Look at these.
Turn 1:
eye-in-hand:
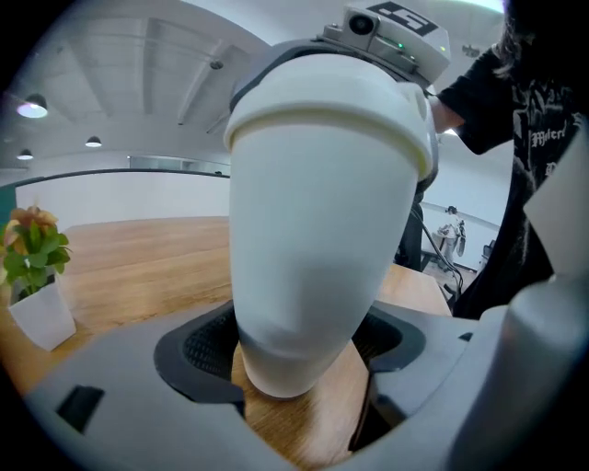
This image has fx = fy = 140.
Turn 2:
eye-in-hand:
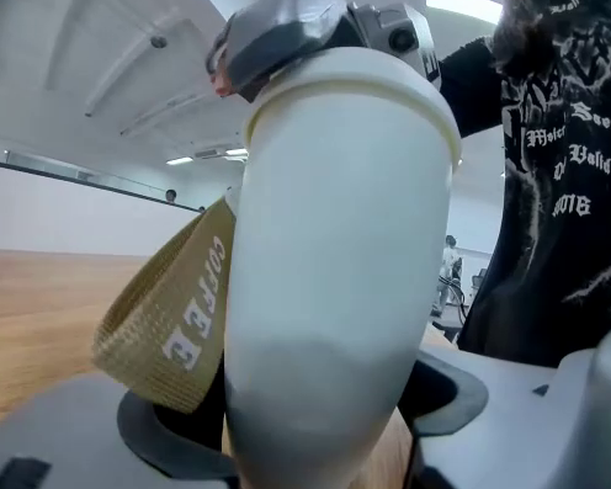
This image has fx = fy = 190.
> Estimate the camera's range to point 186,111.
328.8 centimetres
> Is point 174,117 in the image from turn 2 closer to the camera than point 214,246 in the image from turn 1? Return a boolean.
False
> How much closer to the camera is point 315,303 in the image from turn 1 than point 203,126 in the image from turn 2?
378.1 centimetres
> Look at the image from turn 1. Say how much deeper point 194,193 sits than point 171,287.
46.3 centimetres
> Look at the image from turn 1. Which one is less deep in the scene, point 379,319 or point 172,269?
Point 379,319
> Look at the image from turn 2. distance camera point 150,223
65.9 centimetres
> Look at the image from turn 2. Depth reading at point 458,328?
69.7 centimetres
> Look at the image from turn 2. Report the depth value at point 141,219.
61.1 centimetres
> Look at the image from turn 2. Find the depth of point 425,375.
6.7 centimetres
